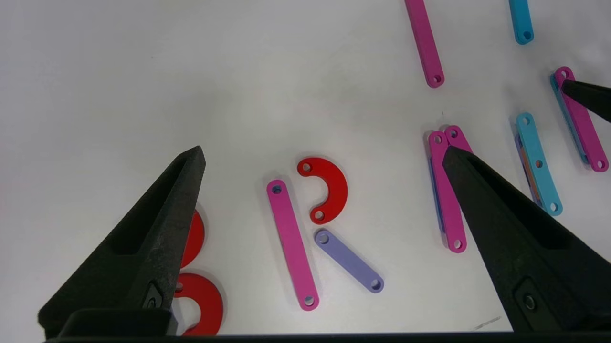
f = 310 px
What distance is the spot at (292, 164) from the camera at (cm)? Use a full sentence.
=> In camera coordinates, the spot at (292, 164) has a depth of 31.9 cm.
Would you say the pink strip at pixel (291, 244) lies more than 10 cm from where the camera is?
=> Yes.
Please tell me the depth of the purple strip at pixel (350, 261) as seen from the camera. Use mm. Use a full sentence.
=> From the lens, the purple strip at pixel (350, 261) is about 312 mm away.
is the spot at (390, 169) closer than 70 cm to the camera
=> Yes.
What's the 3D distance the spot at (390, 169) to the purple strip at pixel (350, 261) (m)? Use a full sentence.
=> The actual distance between the spot at (390, 169) and the purple strip at pixel (350, 261) is close to 0.106 m.
